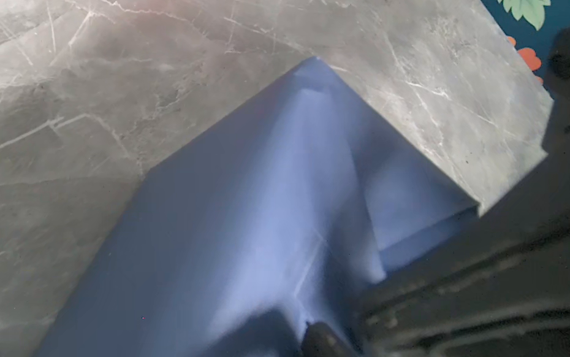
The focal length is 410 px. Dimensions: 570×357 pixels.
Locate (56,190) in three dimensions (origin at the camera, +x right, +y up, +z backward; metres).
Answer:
(-0.117, -0.008, -0.195)

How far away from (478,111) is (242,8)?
0.30m

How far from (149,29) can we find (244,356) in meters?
0.22

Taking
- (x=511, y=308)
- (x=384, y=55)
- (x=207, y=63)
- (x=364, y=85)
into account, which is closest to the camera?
(x=511, y=308)

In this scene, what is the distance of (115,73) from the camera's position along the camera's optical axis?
232 millimetres

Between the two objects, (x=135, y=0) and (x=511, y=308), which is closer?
(x=511, y=308)

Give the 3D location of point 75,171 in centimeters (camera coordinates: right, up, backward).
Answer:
(-11.2, 0.2, -20.3)

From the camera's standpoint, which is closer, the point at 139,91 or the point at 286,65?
the point at 139,91

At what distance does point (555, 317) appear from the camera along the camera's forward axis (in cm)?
10.5

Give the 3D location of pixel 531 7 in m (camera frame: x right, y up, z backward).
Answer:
(0.316, 0.223, -0.660)

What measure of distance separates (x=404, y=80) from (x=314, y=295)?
1.185ft

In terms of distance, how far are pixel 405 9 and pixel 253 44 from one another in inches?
9.24

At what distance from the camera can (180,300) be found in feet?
0.33

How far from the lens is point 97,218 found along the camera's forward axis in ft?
0.68

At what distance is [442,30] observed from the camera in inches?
20.65

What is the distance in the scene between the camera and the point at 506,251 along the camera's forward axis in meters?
0.11

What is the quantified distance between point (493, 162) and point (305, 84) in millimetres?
408

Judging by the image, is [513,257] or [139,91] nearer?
[513,257]

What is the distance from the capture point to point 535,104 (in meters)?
0.61

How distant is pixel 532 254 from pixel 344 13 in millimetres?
342

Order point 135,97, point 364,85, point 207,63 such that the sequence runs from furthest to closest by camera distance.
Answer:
point 364,85, point 207,63, point 135,97

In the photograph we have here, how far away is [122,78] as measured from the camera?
0.770ft

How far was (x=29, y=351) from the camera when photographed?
174mm
